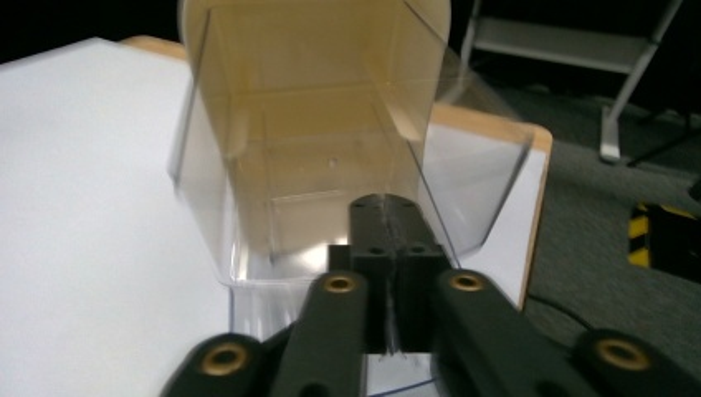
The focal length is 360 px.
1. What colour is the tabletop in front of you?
The tabletop is white.
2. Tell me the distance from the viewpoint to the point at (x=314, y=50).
About 254 millimetres.
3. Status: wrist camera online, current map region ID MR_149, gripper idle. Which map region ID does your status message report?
The status message reports map region ID MR_149.
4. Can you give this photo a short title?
Gripper over a clear container
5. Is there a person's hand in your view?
No, none is visible.
